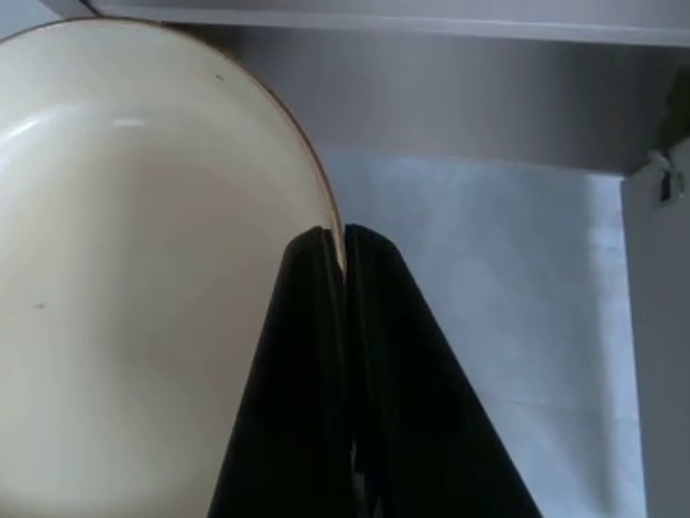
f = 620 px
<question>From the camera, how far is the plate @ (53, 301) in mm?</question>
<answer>154</answer>
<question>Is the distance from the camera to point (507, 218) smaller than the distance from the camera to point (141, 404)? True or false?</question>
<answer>false</answer>
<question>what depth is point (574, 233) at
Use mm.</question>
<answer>690</answer>
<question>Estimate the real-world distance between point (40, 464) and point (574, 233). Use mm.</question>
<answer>637</answer>
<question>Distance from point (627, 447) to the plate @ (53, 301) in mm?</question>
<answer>659</answer>
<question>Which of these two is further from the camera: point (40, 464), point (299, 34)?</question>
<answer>point (299, 34)</answer>
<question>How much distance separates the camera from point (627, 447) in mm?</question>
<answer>668</answer>
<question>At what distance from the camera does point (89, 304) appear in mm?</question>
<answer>153</answer>
